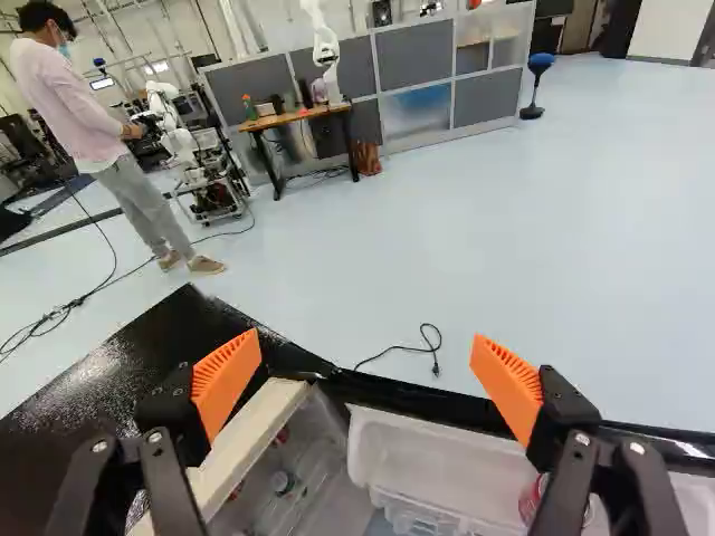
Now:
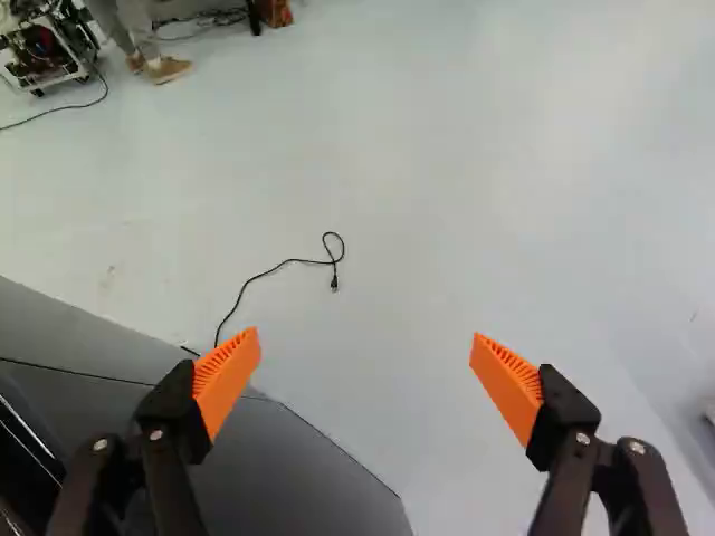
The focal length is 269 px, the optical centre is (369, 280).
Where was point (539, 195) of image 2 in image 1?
[629, 289]
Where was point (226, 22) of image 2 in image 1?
[334, 175]
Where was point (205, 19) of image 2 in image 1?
[319, 174]
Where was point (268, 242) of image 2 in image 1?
[374, 332]
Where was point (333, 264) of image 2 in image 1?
[432, 351]
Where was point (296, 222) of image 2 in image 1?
[396, 315]
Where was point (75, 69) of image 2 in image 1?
[235, 209]
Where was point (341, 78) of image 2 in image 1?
[422, 205]
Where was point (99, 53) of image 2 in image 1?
[249, 198]
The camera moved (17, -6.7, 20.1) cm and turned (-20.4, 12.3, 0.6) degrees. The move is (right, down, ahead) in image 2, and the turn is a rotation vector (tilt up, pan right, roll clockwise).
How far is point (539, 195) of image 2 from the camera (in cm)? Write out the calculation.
Same point in image 1: (629, 289)
Lens distortion: small
Without the rotation = (629, 289) rotated by (20.4, -12.3, -0.6) degrees = (544, 194)
Disparity in x = 544 - 539 = 5 px, too small to triangulate
Depth by eye ≈ 131.9 cm
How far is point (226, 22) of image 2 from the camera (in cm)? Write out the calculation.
Same point in image 1: (334, 175)
Lens distortion: too large to triangulate
Depth by eye ≈ 221.5 cm
